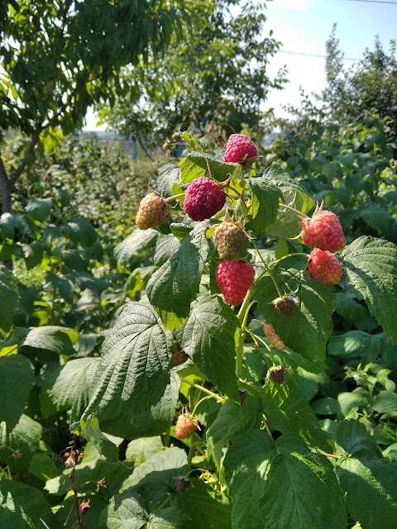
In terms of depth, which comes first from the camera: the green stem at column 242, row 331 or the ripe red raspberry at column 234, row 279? ripe red raspberry
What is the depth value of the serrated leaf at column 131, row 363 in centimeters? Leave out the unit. 38.7
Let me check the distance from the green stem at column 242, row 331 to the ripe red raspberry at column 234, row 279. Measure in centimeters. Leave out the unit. 6.7
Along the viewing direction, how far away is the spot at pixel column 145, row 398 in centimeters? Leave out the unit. 38.0
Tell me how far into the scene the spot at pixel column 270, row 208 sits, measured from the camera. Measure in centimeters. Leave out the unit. 36.5
